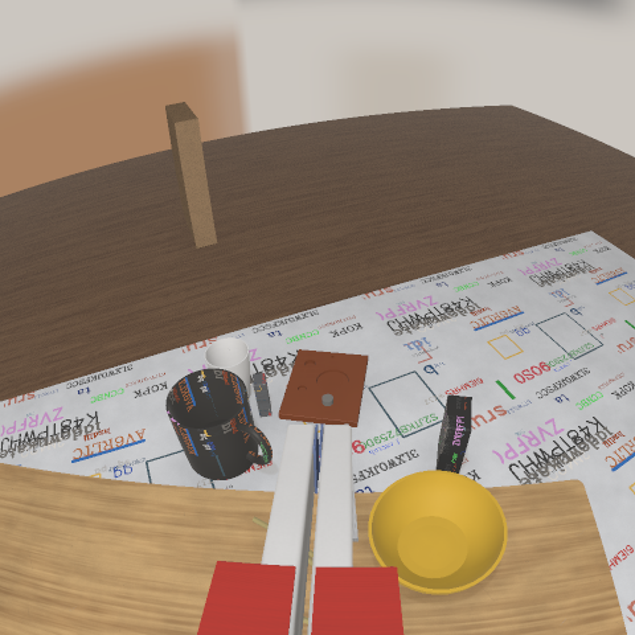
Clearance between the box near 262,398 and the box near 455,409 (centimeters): 18.9
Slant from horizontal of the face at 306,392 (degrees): 4
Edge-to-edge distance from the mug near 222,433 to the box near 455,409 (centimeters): 16.2
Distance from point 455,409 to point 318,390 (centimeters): 17.7
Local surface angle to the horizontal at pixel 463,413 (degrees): 1
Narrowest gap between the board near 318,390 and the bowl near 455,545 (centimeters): 11.0
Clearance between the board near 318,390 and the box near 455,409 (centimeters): 9.1
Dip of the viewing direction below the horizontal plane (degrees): 38
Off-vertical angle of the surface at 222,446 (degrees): 1
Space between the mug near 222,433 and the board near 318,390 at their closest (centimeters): 3.4
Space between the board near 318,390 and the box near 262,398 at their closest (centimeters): 0.9
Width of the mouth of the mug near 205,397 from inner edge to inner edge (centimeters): 7.7
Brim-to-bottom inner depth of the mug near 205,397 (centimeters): 7.8
